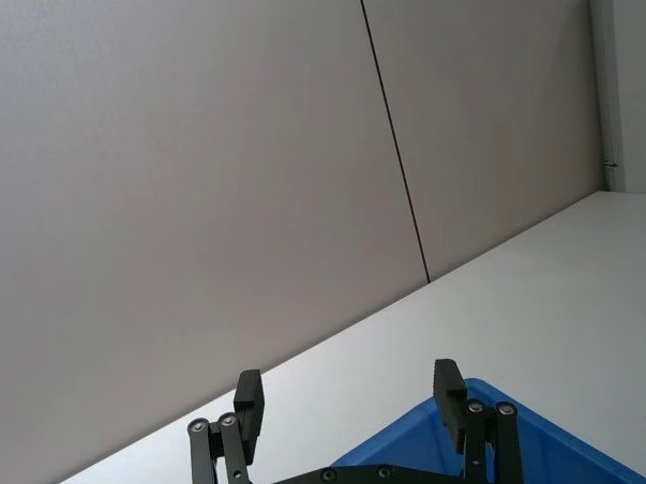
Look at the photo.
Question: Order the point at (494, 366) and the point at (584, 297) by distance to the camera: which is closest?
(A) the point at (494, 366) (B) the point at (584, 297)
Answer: (A)

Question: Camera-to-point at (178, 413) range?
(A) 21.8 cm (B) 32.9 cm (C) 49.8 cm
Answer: (C)

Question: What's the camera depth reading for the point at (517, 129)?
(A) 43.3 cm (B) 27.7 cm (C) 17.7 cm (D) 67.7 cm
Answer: (D)

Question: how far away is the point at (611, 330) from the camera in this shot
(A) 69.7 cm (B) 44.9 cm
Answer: (B)

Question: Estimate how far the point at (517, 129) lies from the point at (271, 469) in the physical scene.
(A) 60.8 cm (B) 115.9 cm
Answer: (A)

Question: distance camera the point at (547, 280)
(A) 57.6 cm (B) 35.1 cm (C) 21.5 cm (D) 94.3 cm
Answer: (A)

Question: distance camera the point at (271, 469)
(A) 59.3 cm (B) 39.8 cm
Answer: (B)

